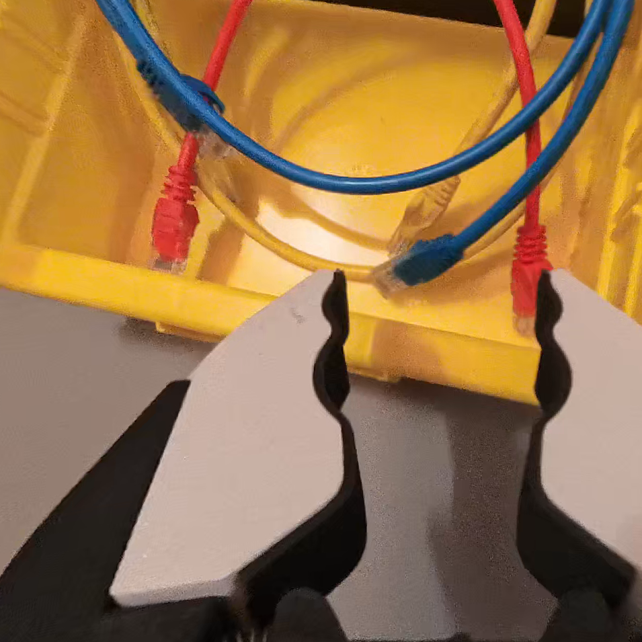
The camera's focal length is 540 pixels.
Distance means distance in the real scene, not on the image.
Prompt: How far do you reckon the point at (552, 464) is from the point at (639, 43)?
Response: Roughly 15.7 cm in a straight line.

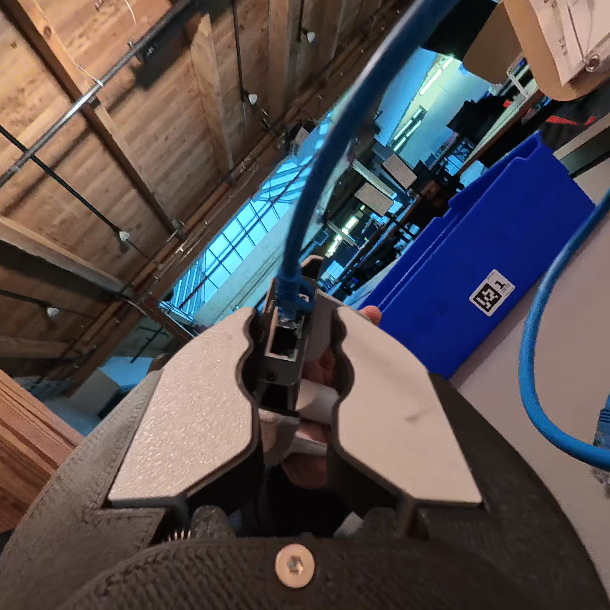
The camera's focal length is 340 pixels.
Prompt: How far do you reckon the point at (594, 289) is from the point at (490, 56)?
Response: Roughly 199.0 cm in a straight line.

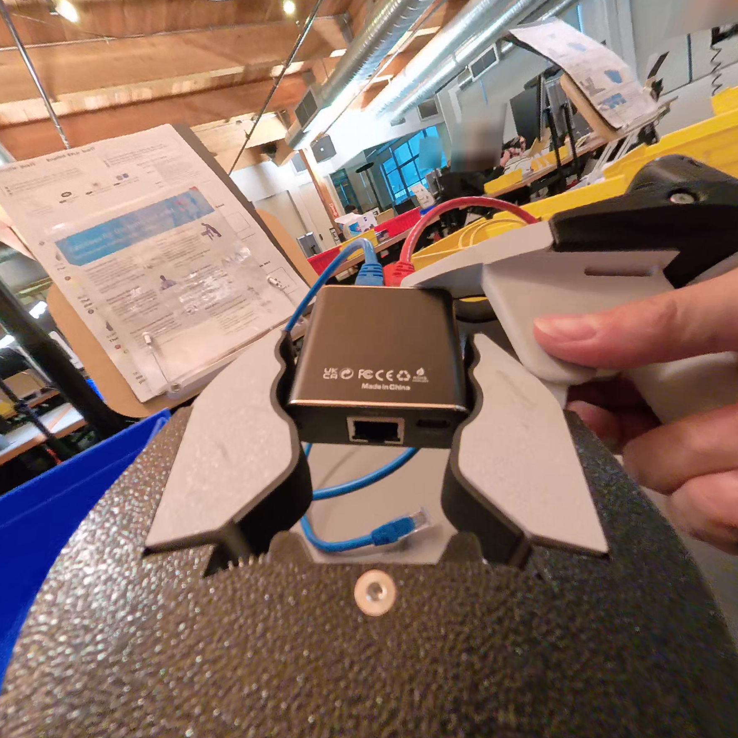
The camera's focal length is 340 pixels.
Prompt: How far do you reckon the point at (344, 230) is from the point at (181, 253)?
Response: Roughly 229.6 cm in a straight line.

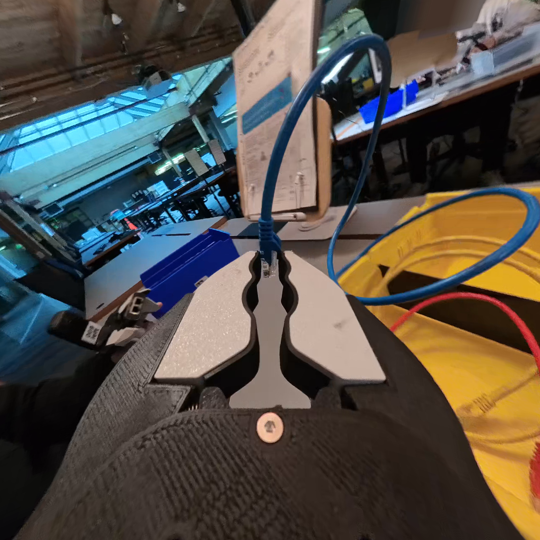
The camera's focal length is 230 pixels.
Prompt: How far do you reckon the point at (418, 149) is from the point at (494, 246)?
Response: Roughly 183.7 cm in a straight line.

